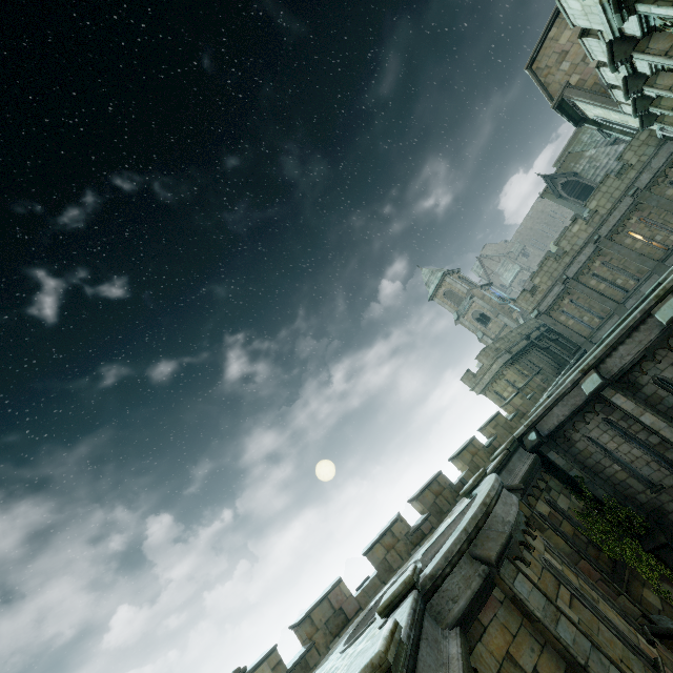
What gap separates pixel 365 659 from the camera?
3.66m

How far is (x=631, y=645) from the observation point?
7.03m

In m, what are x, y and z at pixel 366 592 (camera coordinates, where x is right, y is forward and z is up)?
(1.24, 13.97, -10.63)

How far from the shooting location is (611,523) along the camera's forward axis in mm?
12602

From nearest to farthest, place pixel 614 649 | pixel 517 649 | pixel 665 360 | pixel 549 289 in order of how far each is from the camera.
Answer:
pixel 517 649, pixel 614 649, pixel 665 360, pixel 549 289

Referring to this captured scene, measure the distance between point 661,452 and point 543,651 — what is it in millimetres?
9032

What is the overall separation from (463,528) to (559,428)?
28.6 feet

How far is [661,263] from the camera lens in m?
21.1

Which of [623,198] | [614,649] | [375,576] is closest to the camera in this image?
[614,649]

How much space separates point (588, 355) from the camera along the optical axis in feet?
48.1

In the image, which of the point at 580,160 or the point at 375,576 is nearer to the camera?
the point at 375,576

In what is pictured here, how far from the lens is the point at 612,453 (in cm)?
1263

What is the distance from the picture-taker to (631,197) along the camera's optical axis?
21.2 m

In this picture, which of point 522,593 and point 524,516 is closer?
point 522,593

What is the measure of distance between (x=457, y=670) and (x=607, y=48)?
15493 millimetres

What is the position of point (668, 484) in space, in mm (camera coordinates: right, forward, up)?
(11323, 11484, -5042)

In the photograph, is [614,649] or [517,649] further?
[614,649]

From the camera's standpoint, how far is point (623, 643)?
6898 millimetres

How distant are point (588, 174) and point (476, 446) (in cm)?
3633

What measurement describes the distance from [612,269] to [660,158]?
681cm

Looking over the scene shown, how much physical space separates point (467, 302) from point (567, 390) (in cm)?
4325

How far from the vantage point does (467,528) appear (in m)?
7.28

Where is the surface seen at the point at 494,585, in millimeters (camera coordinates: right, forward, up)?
(3244, 6898, -5098)
